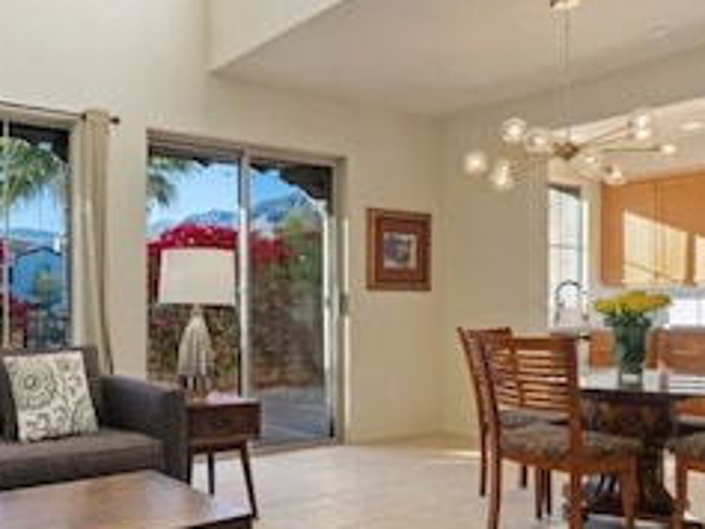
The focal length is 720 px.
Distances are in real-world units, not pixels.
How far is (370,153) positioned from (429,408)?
7.01ft

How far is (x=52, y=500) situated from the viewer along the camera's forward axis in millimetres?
2153

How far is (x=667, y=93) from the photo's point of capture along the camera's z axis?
17.7 ft

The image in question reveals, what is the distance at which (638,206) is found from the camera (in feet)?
25.6

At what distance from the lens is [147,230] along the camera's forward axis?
14.5 feet

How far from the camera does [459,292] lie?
21.1 feet

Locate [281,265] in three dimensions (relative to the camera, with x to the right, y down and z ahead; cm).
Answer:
(-58, 2, 543)

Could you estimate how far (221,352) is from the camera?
497cm

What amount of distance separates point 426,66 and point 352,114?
0.85 meters

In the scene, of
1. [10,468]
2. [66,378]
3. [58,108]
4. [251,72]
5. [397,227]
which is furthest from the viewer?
[397,227]

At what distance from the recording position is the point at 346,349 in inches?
224

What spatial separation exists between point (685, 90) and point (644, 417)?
2295mm

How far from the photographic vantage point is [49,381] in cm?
317

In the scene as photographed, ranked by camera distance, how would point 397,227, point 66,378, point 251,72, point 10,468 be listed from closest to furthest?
1. point 10,468
2. point 66,378
3. point 251,72
4. point 397,227

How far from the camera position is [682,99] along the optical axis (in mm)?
5315

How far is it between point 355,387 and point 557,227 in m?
2.68

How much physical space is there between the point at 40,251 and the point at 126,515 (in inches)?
94.0

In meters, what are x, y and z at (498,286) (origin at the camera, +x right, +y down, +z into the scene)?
(0.99, 0.19, 6.26)

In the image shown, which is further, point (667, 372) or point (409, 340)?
point (409, 340)

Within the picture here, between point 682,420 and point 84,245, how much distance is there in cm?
317

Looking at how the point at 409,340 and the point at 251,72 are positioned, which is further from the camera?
the point at 409,340

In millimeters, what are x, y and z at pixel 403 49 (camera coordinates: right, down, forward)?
(216, -1309, 4804)

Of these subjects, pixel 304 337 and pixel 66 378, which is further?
pixel 304 337
